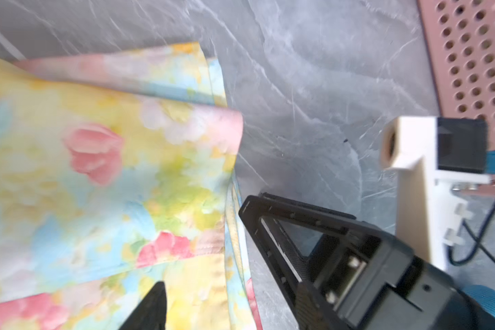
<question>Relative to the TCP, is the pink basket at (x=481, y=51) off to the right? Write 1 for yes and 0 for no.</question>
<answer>1</answer>
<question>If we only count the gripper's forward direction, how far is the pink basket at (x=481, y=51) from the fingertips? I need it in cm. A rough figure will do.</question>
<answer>About 22cm.</answer>
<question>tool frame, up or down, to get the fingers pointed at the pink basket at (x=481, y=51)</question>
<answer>Up.</answer>
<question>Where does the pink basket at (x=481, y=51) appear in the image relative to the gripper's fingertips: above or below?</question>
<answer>Above.</answer>
